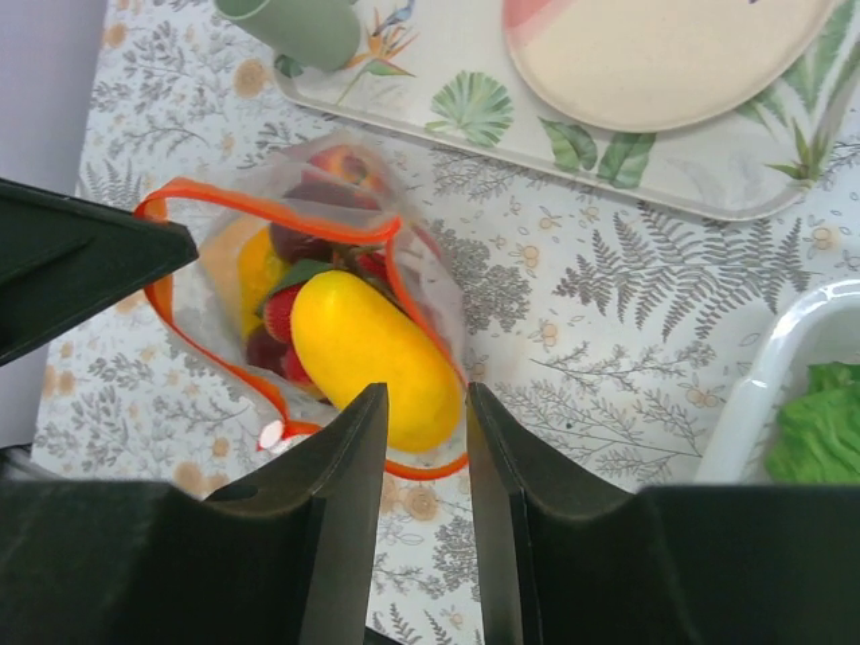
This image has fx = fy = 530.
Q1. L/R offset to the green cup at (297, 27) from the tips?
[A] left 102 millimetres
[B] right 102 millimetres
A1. A

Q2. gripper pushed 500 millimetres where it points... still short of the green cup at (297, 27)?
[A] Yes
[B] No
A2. B

